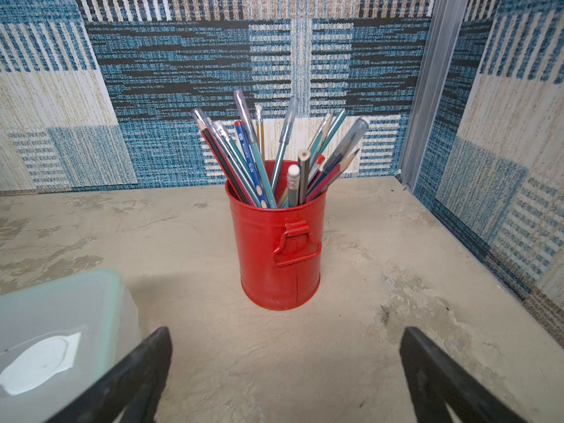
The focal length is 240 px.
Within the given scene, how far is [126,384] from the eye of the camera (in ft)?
0.235

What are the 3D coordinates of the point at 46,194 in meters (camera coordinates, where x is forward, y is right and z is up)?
(0.455, -0.439, 0.030)

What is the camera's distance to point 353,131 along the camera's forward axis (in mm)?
164

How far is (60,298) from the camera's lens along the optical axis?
190 millimetres

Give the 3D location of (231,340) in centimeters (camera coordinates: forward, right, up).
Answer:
(22.2, -4.6, -11.1)

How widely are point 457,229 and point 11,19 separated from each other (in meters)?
0.754

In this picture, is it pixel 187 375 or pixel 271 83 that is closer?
pixel 187 375

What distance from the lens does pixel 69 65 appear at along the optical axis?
400 mm

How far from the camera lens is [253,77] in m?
0.418

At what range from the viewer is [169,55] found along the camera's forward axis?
0.400m

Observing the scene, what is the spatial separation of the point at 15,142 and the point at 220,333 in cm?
54.3

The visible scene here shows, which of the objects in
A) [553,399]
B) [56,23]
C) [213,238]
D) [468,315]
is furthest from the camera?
[56,23]

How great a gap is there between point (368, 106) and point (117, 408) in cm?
49.2

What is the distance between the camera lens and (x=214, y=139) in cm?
21.2

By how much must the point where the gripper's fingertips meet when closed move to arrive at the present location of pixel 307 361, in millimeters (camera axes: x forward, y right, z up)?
(109, 19, -70)

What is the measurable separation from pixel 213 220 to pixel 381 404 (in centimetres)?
29.6

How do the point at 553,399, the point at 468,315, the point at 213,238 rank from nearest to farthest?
the point at 553,399
the point at 468,315
the point at 213,238

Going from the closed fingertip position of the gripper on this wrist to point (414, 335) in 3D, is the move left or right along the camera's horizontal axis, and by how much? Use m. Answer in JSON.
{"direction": "right", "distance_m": 0.046}

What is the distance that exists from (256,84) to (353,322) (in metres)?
0.384

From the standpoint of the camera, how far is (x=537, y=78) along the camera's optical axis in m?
0.240

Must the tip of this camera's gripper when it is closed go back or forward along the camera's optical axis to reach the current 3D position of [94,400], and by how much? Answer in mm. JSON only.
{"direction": "back", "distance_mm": 33}

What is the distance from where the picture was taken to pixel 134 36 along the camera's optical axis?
1.266ft

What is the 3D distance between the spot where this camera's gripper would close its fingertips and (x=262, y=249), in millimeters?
113

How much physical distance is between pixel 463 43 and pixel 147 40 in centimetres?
48.4

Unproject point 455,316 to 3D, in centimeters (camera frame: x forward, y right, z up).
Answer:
(23.5, 17.5, -9.8)

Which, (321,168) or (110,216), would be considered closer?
(321,168)

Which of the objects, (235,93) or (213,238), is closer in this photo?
(235,93)
